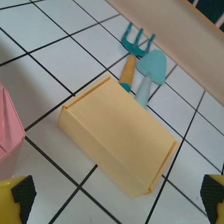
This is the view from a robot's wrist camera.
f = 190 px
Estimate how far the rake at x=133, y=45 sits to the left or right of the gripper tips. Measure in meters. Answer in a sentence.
The arm's lateral step to align the jaws with the rake at x=133, y=45 is 0.041m right.
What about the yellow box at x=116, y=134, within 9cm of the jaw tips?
No.
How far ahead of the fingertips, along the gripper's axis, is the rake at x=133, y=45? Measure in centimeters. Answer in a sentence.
Along the tool axis, the rake at x=133, y=45 sits beyond the tool tip by 39.4cm.
